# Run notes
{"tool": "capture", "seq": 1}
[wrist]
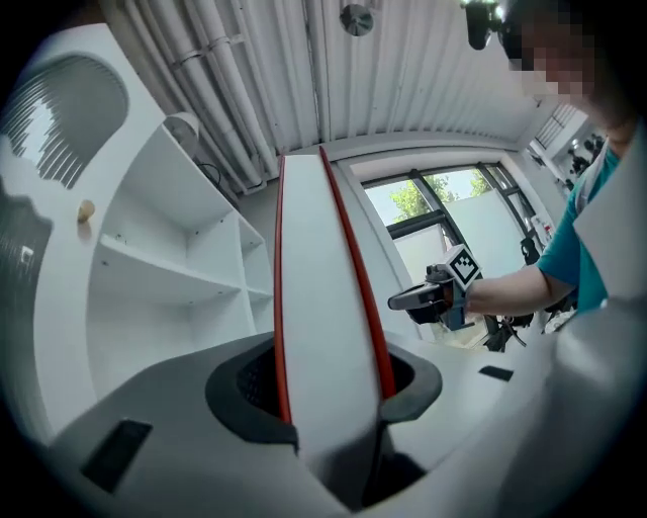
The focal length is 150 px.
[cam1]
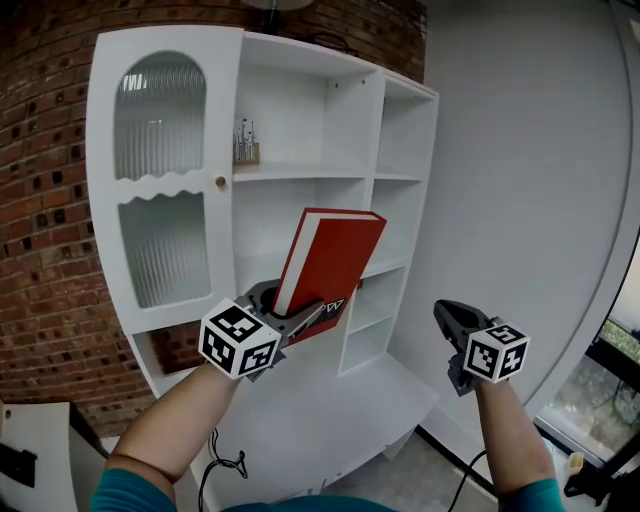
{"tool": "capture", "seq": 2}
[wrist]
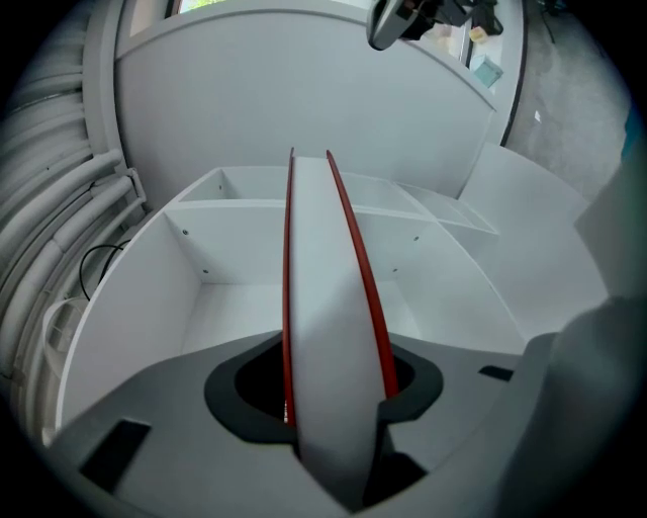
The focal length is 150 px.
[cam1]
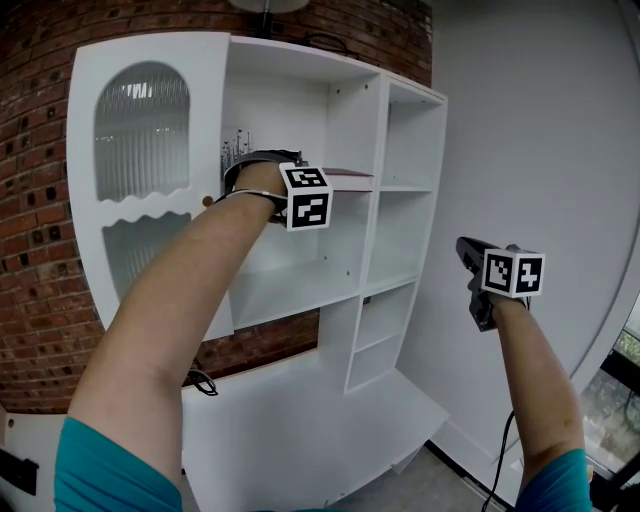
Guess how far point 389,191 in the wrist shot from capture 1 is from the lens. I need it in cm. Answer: 169.2
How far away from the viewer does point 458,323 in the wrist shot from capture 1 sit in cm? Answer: 23.9
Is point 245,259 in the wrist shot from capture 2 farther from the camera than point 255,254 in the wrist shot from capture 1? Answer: No.
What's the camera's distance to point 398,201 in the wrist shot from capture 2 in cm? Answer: 46.7
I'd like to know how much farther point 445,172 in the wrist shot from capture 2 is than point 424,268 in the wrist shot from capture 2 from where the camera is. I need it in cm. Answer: 45.6
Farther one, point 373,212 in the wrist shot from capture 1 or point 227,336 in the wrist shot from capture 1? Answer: point 373,212 in the wrist shot from capture 1
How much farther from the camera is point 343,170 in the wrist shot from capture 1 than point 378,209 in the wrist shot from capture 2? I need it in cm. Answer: 106.9
